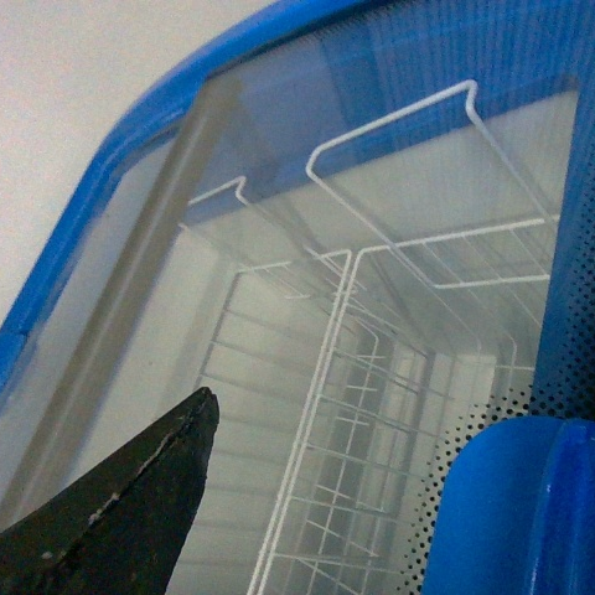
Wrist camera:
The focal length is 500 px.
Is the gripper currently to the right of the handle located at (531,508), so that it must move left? nope
